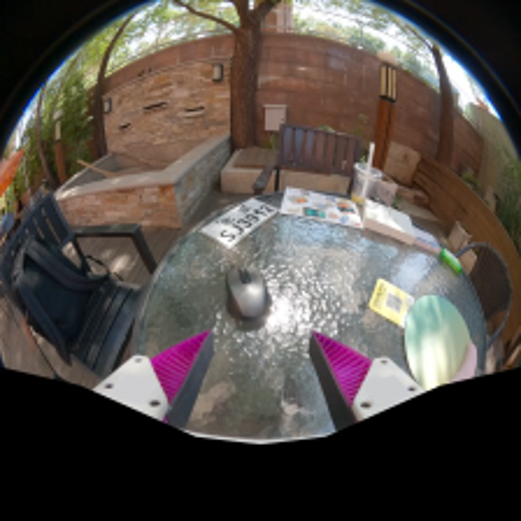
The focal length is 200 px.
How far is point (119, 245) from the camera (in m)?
1.441
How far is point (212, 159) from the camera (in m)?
2.105
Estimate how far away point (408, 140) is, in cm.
235.2
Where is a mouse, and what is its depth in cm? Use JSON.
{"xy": [247, 296], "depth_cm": 26.4}
